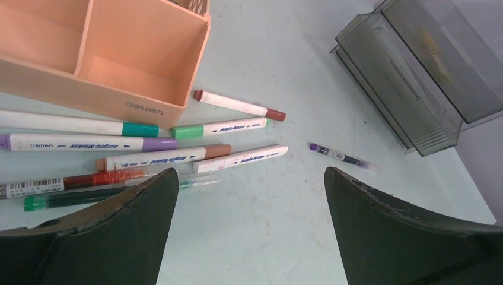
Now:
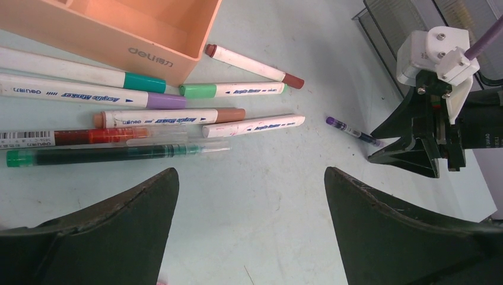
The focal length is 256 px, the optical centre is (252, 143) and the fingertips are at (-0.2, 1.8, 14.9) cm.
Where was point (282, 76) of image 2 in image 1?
[264, 112]
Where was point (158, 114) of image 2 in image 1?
[152, 156]
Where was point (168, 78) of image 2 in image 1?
[160, 124]
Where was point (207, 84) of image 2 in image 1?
[195, 125]
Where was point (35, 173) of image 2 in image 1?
[47, 215]
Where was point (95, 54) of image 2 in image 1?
[97, 110]
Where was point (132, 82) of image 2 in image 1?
[129, 130]
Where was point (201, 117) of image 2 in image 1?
[191, 155]
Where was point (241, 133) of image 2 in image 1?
[229, 167]
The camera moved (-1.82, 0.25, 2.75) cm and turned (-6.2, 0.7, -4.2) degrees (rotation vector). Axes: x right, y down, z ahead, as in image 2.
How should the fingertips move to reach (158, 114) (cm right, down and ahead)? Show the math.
Same point in image 1: (152, 156)
Lens distortion: small
Corrected for the turn = (152, 156) rotated by (6.2, -0.7, 4.2) degrees = (149, 121)
Parallax in x = 149 - 158 = -9 px, too small to triangulate
Depth ≈ 19.2 cm
Right of the camera = (x - centre x) × depth / focal length = (158 - 252) × 19.2 / 256 = -7.0 cm
Down from the camera = (y - centre y) × depth / focal length = (114 - 143) × 19.2 / 256 = -2.2 cm
Offset = (right, down, depth) - fingertips = (-7.0, -2.2, 19.2) - (-0.2, 1.8, 14.9) = (-6.8, -4.0, 4.3) cm
Is that point where the fingertips would close? no
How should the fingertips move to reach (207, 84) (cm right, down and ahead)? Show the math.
Same point in image 1: (195, 125)
Lens distortion: small
Corrected for the turn = (195, 125) rotated by (6.2, -0.7, 4.2) degrees = (193, 92)
Parallax in x = 193 - 207 = -14 px
Pixels from centre = 193 - 252 = -59 px
Depth = (focal length × move right - pixels from centre × move ahead) / parallax = (256 × (-1.82) - (-59) × 2.75) / (-14) = (-465.92 - (-162.25)) / (-14) = -303.67 / (-14) = 21.7 cm
Right of the camera = (x - centre x) × depth / focal length = (207 - 252) × 21.7 / 256 = -3.8 cm
Down from the camera = (y - centre y) × depth / focal length = (84 - 143) × 21.7 / 256 = -5.0 cm
Offset = (right, down, depth) - fingertips = (-3.8, -5.0, 21.7) - (-0.2, 1.8, 14.9) = (-3.6, -6.8, 6.8) cm
Is that point where the fingertips would close? no
